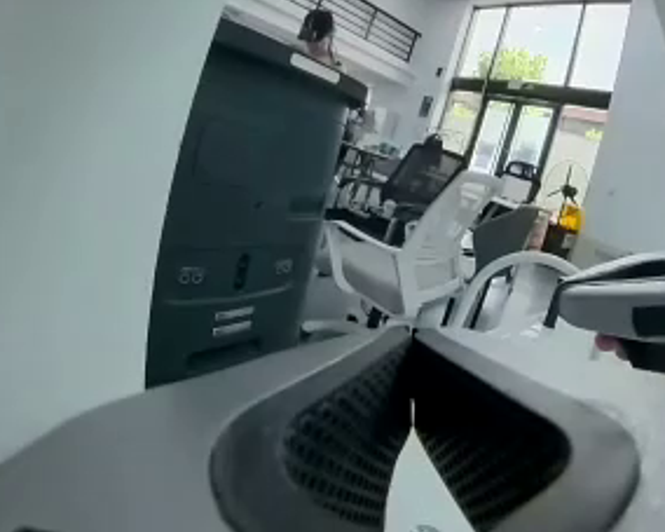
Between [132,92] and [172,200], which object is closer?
[132,92]

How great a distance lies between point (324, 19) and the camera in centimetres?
159.8

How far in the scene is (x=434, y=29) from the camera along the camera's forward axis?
574.8 centimetres

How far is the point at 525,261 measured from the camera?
45.2 cm

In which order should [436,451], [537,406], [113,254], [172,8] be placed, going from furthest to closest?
[113,254] > [172,8] > [436,451] > [537,406]

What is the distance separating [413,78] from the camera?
6.219 metres

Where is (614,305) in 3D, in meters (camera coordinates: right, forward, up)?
(0.158, 0.169, -0.033)

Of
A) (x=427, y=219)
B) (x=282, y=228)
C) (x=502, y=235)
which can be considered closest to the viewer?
(x=282, y=228)

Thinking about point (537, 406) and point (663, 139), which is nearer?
point (537, 406)

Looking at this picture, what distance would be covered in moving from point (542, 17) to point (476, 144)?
2.618 m

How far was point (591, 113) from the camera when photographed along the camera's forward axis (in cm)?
400.2

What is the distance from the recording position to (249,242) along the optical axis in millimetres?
771

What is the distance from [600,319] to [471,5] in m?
7.401

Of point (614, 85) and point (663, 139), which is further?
point (614, 85)

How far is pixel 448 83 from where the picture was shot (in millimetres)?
5760

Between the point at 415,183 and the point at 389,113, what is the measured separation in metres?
5.059

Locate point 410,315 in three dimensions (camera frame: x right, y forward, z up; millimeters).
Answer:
(245, 1139, -163)

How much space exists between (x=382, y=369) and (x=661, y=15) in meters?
2.919

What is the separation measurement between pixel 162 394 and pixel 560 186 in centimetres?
562.3

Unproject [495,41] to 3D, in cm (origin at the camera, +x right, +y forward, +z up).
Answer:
(292.5, 507.5, 402.8)

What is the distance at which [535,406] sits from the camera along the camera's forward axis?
6.9cm

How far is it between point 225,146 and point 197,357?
1.538 feet

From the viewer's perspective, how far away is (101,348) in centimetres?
37.4
